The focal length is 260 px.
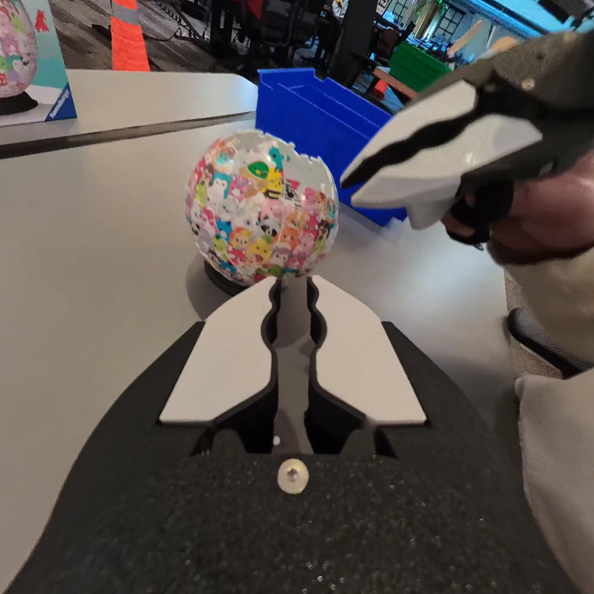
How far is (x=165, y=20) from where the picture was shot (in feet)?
9.437

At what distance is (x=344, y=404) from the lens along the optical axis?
6.6cm

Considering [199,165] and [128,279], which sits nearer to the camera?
[199,165]

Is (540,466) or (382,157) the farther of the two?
(540,466)

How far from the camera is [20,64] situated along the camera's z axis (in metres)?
0.257

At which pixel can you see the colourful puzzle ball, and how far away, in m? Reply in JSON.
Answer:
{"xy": [261, 207], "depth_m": 0.166}

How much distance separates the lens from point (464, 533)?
0.042 m

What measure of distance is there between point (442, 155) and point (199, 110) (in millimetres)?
476

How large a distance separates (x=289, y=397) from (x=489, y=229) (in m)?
0.214

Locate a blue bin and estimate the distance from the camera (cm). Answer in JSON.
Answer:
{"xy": [322, 125], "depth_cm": 36.8}

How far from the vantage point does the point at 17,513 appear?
0.417 ft

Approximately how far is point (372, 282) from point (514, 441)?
221 millimetres

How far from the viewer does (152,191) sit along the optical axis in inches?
11.59

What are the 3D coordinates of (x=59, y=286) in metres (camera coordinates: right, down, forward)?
(-0.184, -0.009, 0.197)

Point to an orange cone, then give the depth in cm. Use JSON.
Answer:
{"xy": [128, 32], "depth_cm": 129.0}

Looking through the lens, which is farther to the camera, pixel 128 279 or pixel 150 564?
pixel 128 279

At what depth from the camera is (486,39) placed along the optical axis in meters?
3.178

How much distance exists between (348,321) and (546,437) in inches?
11.06

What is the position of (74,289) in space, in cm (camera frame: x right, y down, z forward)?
(-17.4, -0.6, 20.0)

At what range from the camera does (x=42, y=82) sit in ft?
0.914
